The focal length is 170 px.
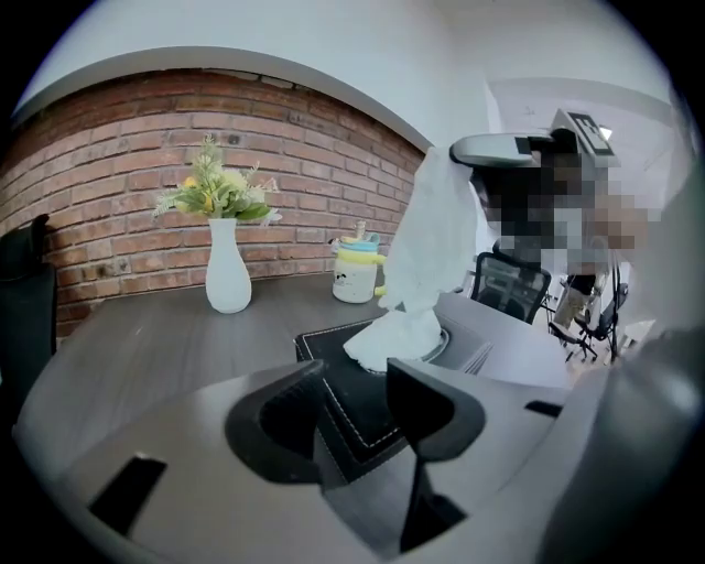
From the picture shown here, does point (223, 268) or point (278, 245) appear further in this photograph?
point (278, 245)

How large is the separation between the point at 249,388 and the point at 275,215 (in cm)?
40.0

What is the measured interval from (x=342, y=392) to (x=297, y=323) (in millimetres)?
256

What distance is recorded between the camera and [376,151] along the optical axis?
0.633 meters

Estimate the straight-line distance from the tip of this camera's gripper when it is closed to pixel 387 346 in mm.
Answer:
34

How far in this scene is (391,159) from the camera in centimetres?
69.5

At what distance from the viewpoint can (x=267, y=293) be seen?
1.445 feet

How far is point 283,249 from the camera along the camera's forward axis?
554 millimetres

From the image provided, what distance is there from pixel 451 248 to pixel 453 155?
0.096 meters

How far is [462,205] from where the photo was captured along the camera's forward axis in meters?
0.135

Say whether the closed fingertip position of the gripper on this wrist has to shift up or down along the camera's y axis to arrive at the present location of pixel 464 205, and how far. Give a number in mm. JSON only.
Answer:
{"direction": "up", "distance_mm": 128}

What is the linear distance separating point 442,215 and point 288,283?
1.632ft

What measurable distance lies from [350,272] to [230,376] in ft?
1.079

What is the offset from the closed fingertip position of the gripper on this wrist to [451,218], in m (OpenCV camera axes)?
(0.080, -0.111, 0.022)

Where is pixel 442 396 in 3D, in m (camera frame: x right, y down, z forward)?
(0.041, 0.052, 0.062)

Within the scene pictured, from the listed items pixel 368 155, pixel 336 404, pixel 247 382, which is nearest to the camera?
pixel 247 382

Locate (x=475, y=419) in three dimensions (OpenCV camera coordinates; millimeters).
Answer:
(45, 51, 43)

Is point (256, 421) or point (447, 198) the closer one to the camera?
point (256, 421)

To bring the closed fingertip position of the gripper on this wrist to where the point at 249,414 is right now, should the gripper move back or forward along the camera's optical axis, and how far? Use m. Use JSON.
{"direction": "back", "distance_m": 0.062}

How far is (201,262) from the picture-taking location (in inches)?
15.77

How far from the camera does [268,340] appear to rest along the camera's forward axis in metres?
0.270

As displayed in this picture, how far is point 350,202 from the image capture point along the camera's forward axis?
651mm

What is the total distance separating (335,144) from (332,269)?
1.640ft

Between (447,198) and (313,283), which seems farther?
(313,283)

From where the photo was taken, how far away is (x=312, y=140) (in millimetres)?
472

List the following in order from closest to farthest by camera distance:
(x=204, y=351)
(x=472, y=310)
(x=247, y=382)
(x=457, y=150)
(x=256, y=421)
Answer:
1. (x=256, y=421)
2. (x=247, y=382)
3. (x=457, y=150)
4. (x=204, y=351)
5. (x=472, y=310)

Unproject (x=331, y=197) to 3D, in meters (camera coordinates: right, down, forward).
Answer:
(-0.086, -0.324, 0.594)
